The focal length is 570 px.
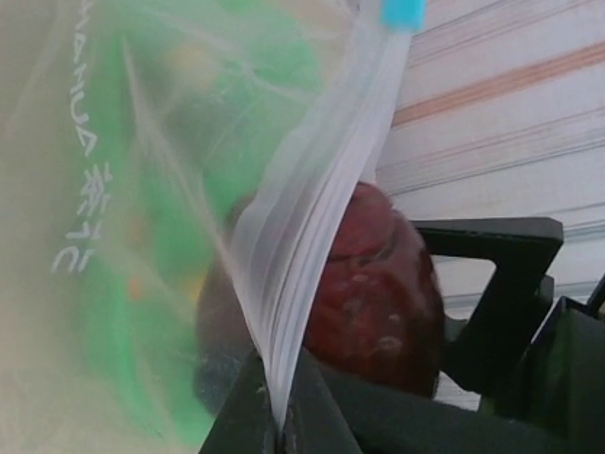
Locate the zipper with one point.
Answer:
(318,211)

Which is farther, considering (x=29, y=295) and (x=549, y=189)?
(x=549, y=189)

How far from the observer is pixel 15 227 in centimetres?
37.1

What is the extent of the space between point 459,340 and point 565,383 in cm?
7.7

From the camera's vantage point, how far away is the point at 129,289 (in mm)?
393

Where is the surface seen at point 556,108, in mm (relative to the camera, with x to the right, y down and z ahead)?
(344, -162, 773)

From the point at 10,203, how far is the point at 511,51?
0.700 metres

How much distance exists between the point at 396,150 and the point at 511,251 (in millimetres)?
747

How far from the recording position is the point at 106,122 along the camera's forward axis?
1.280 ft

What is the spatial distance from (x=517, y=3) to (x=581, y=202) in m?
0.294

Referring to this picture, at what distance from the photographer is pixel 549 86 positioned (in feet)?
2.549

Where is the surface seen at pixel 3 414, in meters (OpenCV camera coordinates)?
(-0.186, 0.116, 0.350)

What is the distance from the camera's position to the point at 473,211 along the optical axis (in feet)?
2.757

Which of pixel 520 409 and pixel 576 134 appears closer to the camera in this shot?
pixel 520 409

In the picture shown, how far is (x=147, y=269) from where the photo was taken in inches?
15.52

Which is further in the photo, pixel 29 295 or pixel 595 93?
pixel 595 93

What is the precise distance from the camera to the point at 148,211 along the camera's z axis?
39.1 cm

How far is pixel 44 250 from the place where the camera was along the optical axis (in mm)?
380
